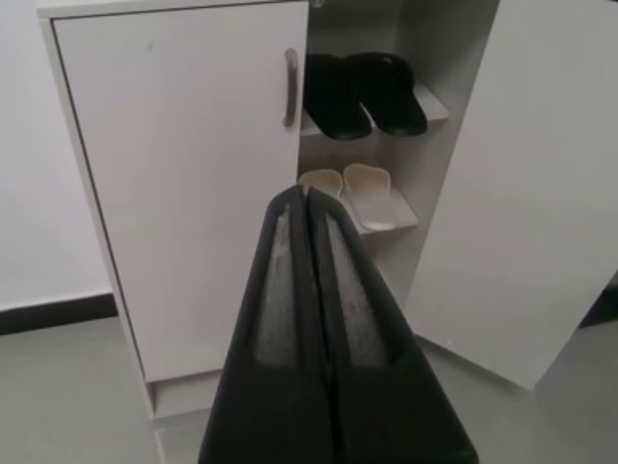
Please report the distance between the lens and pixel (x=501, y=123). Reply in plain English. Looks like 725 millimeters.
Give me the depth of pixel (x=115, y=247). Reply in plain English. Looks like 664 millimeters.
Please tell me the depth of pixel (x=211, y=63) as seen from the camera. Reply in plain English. The camera is 543 millimeters from pixel (x=211, y=63).
